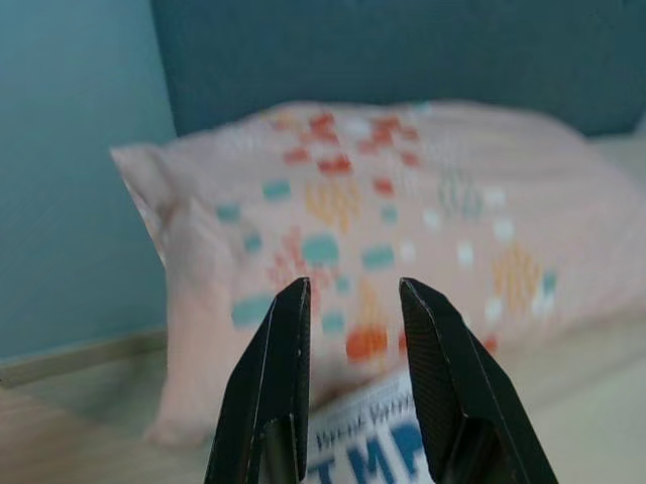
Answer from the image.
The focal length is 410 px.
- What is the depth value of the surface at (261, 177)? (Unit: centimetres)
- Close to 39.3 cm.
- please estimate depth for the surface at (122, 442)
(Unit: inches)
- Close to 31.4 in.
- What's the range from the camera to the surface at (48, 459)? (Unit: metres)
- It's about 0.779 m away.
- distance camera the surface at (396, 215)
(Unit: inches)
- Looks like 14.3 in.
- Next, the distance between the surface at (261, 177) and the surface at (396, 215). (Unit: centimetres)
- Just about 13.2 cm.
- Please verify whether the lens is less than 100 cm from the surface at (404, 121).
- yep
